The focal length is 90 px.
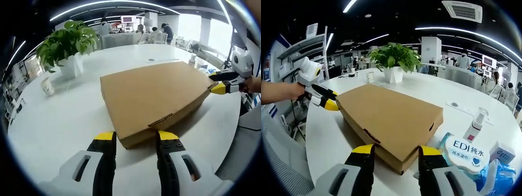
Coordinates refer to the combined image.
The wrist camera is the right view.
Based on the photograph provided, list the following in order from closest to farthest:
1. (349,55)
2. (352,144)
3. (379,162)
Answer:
(379,162) < (352,144) < (349,55)

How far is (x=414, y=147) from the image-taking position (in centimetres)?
9.5

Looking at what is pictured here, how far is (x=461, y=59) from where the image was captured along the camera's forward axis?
175.4 cm

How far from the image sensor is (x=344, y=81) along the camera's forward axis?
87.6 centimetres

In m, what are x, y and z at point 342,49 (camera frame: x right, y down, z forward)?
(-3.569, -3.618, 5.081)

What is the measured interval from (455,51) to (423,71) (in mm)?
3390

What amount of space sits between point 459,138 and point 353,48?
7.291 meters

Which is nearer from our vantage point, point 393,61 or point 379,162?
point 379,162

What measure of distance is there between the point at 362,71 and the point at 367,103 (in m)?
1.297

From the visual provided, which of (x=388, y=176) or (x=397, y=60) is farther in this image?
(x=397, y=60)

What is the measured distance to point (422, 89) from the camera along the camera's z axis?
1.761 ft

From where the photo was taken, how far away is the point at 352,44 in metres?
5.016

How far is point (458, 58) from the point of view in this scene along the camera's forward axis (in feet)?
6.173

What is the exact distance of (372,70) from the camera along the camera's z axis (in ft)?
4.601

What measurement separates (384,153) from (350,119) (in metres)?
0.107

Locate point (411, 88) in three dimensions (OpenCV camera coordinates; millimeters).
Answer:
(129, -60, 553)

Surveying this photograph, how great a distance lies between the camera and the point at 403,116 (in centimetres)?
14.8
